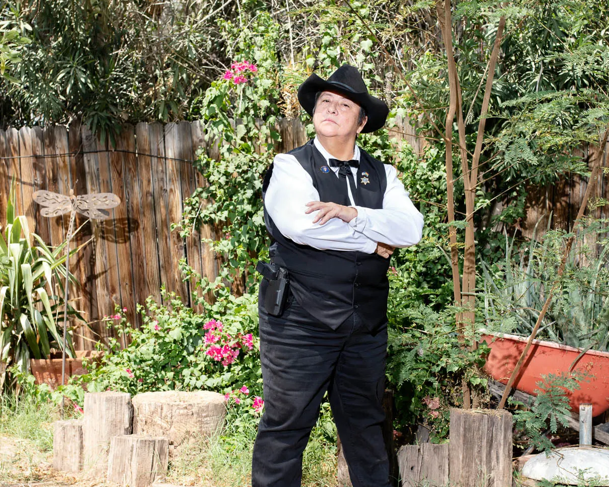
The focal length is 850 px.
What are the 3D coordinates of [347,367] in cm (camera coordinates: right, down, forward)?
(18, 53, 359)

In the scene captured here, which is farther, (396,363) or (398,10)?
(398,10)

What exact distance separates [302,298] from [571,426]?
1887mm

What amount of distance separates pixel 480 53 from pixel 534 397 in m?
2.83

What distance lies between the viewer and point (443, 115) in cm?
549

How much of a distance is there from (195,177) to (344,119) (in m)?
2.80

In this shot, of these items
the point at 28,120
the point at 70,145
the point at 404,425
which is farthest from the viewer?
the point at 28,120

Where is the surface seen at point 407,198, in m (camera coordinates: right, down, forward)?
(0.44, -0.19, 3.64)

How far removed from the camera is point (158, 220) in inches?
250

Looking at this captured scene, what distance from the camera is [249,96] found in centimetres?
577

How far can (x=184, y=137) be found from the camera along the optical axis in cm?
620

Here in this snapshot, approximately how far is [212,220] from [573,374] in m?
2.85

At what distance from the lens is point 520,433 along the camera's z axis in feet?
15.3

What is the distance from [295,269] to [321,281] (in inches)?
4.8

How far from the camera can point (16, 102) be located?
8.18 metres

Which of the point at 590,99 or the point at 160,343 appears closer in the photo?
the point at 590,99

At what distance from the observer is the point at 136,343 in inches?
235

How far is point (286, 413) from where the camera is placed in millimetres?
3508

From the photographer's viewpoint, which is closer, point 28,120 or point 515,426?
point 515,426

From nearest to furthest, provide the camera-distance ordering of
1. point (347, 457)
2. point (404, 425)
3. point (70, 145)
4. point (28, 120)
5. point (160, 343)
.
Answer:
point (347, 457)
point (404, 425)
point (160, 343)
point (70, 145)
point (28, 120)

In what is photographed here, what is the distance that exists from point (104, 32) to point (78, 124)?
0.99 meters

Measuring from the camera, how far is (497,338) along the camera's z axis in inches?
172

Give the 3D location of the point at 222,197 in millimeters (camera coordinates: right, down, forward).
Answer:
(-559, -315, 5868)
